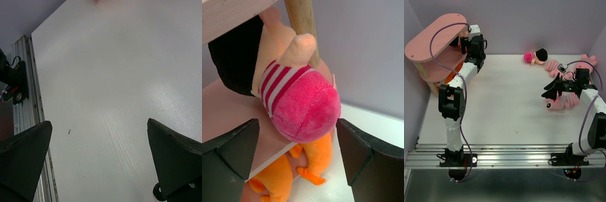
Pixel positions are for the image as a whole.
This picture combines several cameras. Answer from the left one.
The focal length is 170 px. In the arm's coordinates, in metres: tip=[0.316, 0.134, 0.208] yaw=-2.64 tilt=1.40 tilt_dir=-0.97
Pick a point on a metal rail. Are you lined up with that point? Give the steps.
Metal rail: at (32, 105)
Where the gripper would land if lowered straight down: (151, 157)
Offset right in the picture ≈ -0.359 m
Offset up in the picture ≈ 0.194 m
Picture right, in the arm's axes = (cos(yaw), sin(yaw)) = (cos(-2.64), sin(-2.64)) = (-0.877, -0.481)
Picture up, in the arm's axes = (-sin(yaw), cos(yaw)) = (0.481, -0.877)
Move = offset right × picture right + offset up × picture up = -0.359 × (-0.877, -0.481) + 0.194 × (0.481, -0.877) = (0.408, 0.003) m
Goal = tip + move = (0.316, 0.134) + (0.408, 0.003) = (0.724, 0.137) m
Distance to move = √(0.408² + 0.003²) = 0.408 m
Lined up (within 0.02 m)? 0.408 ≥ 0.02, so no
